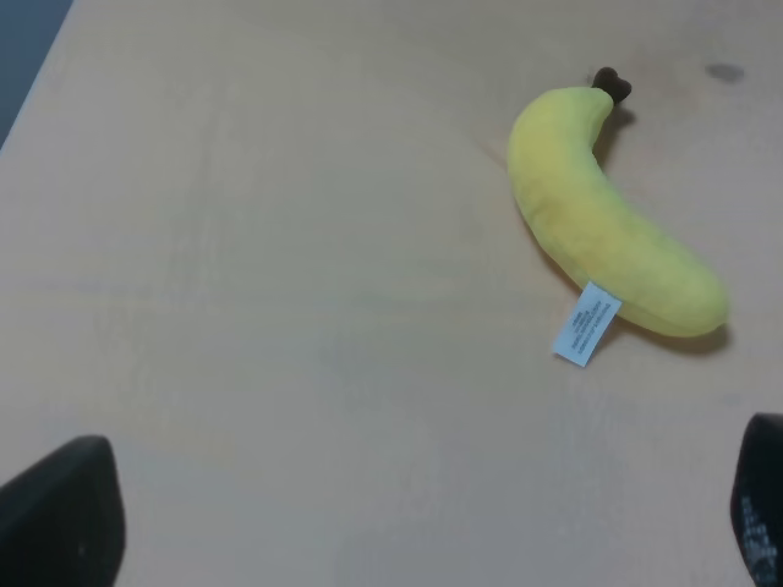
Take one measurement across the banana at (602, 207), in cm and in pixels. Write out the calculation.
Actual span: about 15.6 cm
Edges: (549, 92), (662, 334)
Span in the image = sqrt((662 - 549)^2 + (334 - 92)^2) = 267 px
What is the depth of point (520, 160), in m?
0.422
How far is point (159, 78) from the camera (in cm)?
49.6
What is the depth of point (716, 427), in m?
0.374
